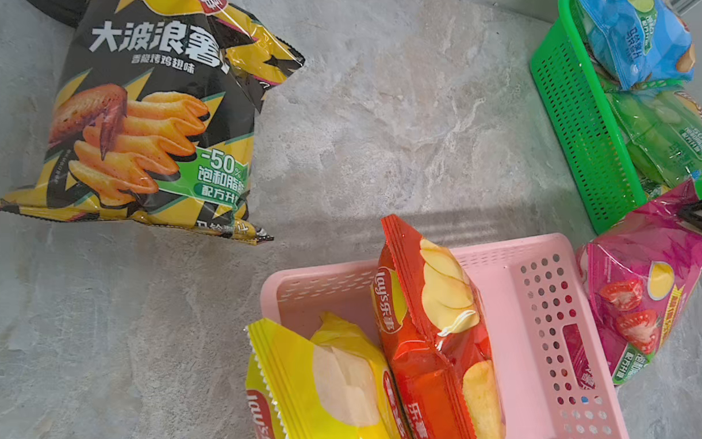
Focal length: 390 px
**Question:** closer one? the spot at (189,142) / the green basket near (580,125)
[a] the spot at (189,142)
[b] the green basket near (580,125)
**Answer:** [a]

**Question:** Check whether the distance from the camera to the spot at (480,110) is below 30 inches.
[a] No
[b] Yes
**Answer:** [b]

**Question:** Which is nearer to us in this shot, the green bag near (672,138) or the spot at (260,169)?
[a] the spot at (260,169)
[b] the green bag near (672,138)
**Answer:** [a]

